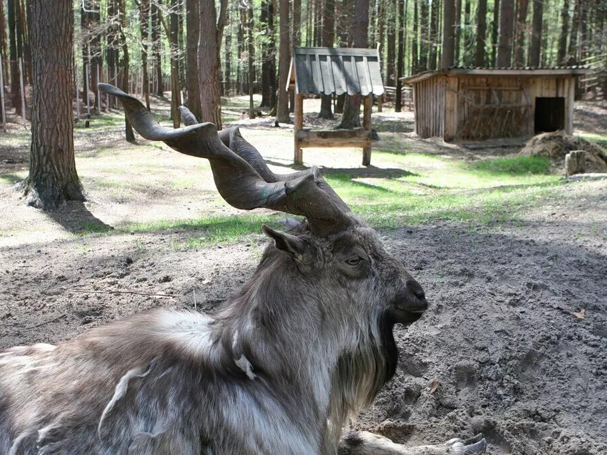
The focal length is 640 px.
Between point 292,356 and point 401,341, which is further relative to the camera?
point 401,341

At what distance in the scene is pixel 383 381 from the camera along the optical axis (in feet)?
10.8

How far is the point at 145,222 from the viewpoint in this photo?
11.8m

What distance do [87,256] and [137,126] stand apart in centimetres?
356

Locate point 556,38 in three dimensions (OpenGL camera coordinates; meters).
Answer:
(23.12, 17.29, -58.62)

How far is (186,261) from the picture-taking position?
592cm

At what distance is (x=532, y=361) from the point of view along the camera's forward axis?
4.33 metres

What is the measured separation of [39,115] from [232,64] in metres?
59.7

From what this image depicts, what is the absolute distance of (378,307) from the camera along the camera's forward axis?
10.4ft

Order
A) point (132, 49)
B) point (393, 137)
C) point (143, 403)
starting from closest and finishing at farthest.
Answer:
point (143, 403) < point (393, 137) < point (132, 49)

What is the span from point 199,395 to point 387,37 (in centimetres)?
5265

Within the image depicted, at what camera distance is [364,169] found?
19193 mm

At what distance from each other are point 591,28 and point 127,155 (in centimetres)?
3324

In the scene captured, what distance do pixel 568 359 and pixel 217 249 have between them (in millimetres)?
3373

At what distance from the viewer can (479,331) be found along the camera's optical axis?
4583 millimetres

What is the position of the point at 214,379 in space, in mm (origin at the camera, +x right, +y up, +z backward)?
(-397, -683, -2881)

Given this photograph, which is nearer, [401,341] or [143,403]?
[143,403]

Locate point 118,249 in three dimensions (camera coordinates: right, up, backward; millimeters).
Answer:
(-1896, -223, -6605)

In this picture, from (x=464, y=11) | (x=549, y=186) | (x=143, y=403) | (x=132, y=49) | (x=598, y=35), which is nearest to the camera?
(x=143, y=403)

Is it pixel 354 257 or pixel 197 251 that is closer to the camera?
pixel 354 257

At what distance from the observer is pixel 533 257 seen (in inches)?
214

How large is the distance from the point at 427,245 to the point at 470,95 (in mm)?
22096

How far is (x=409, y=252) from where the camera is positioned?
572cm
